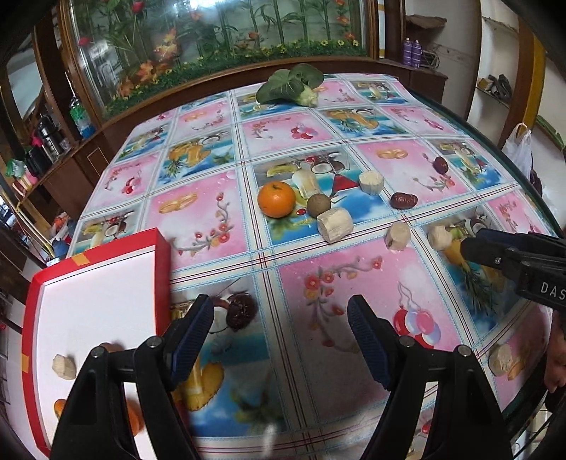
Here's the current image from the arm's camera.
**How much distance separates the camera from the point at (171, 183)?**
10.6 inches.

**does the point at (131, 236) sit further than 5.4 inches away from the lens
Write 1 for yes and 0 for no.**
1

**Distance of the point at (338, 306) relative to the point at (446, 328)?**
3.7 inches.

